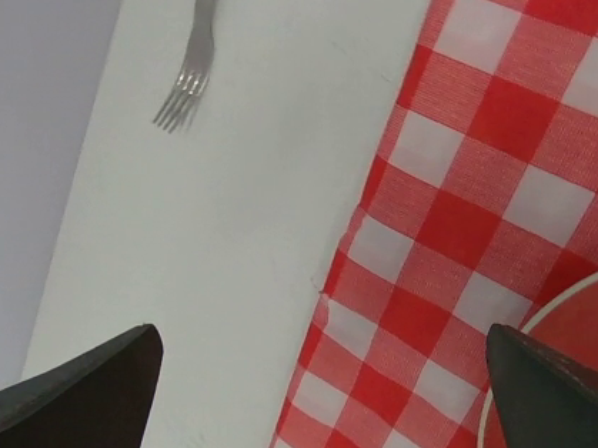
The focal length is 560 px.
> Between the spot at (126,297) and the spot at (308,89), which is at greater depth?
the spot at (126,297)
> The spot at (79,327) and the spot at (224,234): which is further from the camera?
the spot at (79,327)
> Depth of the spot at (207,47) from the viewer?
374 millimetres
> what is distance of the spot at (354,311) to the camera
326 millimetres
